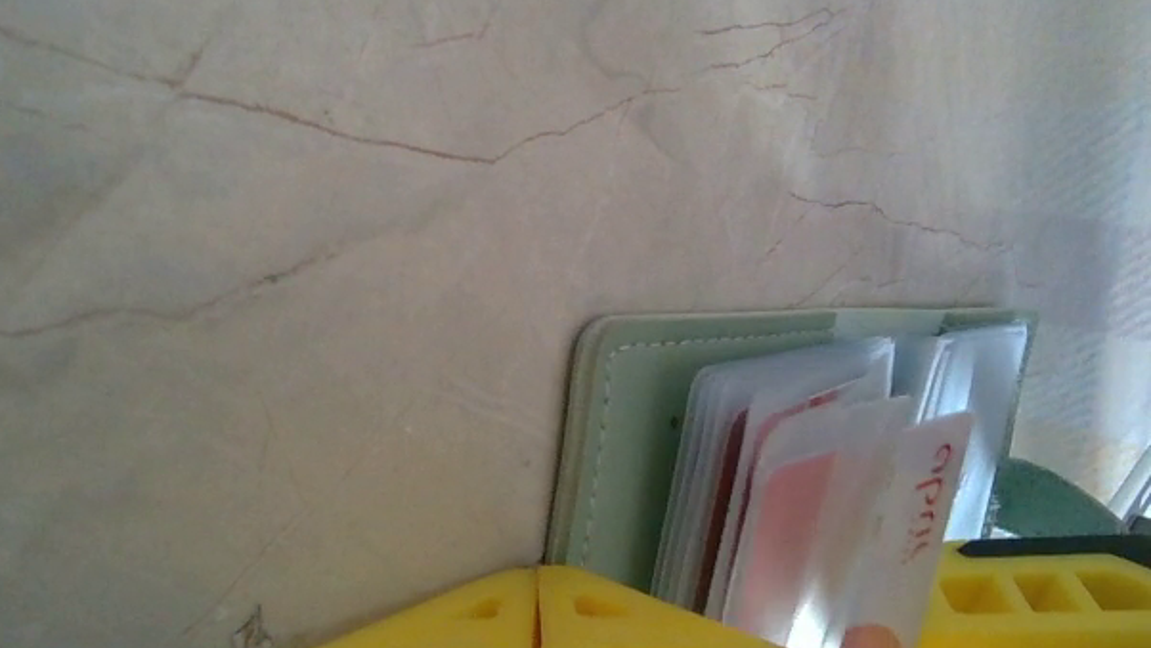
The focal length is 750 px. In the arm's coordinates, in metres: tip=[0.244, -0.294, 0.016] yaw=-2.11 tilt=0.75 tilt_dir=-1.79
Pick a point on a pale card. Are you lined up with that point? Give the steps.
Pale card: pixel (893, 532)
Spot straight below the gripper: (528, 603)
Offset right in the image ≈ 0.054 m
Offset up in the image ≈ -0.001 m
Image right, in the arm's axes = (cos(yaw), sin(yaw)) = (cos(-2.11), sin(-2.11)) = (-0.513, -0.858)
Image up, in the arm's axes = (-sin(yaw), cos(yaw)) = (0.858, -0.513)
Move = offset right × image right + offset up × image up = 0.054 × (-0.513, -0.858) + (-0.001) × (0.858, -0.513) = (-0.029, -0.046) m
Target = tip + move = (0.244, -0.294) + (-0.029, -0.046) = (0.215, -0.340) m
Length of the move = √((-0.029)² + (-0.046)²) = 0.054 m
Lined up (within 0.02 m)? 0.054 ≥ 0.02, so no
